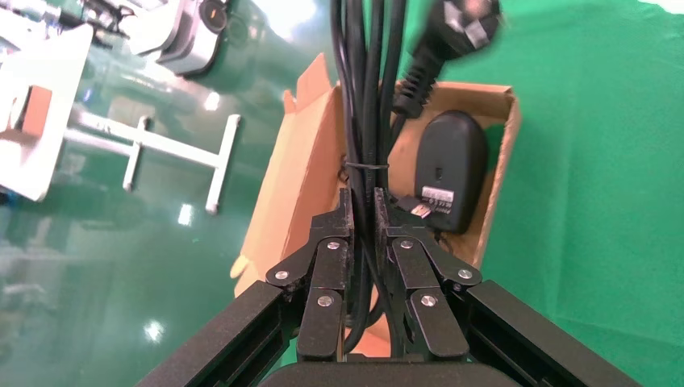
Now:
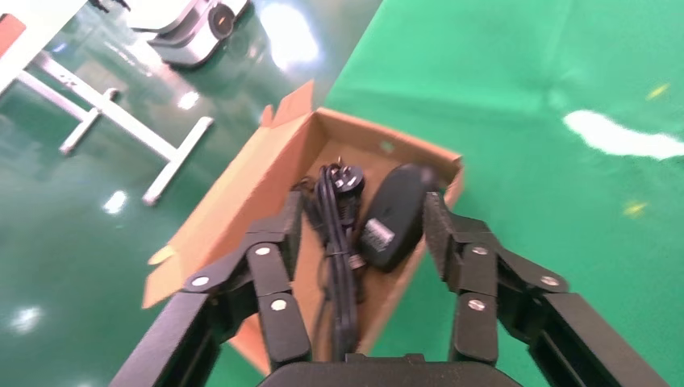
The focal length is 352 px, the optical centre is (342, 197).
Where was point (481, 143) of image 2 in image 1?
[529, 59]
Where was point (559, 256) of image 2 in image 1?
[657, 164]
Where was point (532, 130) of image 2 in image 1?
[589, 22]
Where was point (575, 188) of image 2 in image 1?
[662, 76]
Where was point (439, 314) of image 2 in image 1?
[527, 259]
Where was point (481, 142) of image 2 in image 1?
[529, 57]
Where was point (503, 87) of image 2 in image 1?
out of view
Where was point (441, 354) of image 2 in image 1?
[540, 299]
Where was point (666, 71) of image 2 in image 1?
out of view
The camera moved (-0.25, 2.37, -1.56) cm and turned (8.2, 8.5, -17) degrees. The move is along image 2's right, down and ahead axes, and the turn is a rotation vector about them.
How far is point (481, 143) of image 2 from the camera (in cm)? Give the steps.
Match in image 1: (529, 59)
Lens distortion: small
Corrected for the turn = (529, 59) rotated by (-8.2, -8.5, 17) degrees = (484, 167)
Parallax in y = 167 − 143 = 24 px
Pixels from centre = 167 − 197 = -30 px
Depth = (focal length × move down − pixels from centre × move ahead) ÷ parallax = (352 × 2.37 − (-30) × (-1.56)) ÷ 24 = (834.24 − 46.8) ÷ 24 = 787.44 ÷ 24 = 32.8 cm
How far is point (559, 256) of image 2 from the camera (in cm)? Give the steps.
Match in image 1: (657, 164)
Lens distortion: small
Corrected for the turn = (657, 164) rotated by (-8.2, -8.5, 17) degrees = (567, 292)
Parallax in y = 292 − 256 = 36 px
Pixels from centre = 292 − 197 = 95 px
Depth = (focal length × move down − pixels from centre × move ahead) ÷ parallax = (352 × 2.37 − 95 × (-1.56)) ÷ 36 = (834.24 − (-148.2)) ÷ 36 = 982.44 ÷ 36 = 27.3 cm
